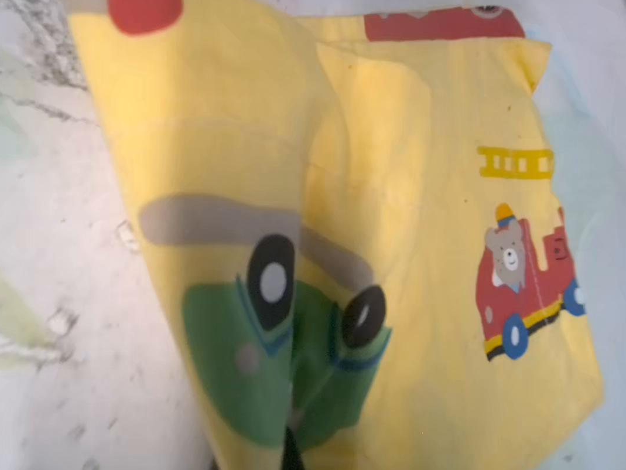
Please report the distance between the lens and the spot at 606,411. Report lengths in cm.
I'd say 24.9 cm.
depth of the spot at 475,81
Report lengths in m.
Estimated at 0.166 m.
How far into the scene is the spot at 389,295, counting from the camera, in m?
Depth: 0.134 m.
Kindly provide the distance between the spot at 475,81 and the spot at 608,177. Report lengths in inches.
Around 6.0 in.
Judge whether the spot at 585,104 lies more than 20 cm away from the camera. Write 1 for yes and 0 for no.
1
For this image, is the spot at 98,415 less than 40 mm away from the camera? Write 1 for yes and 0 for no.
0
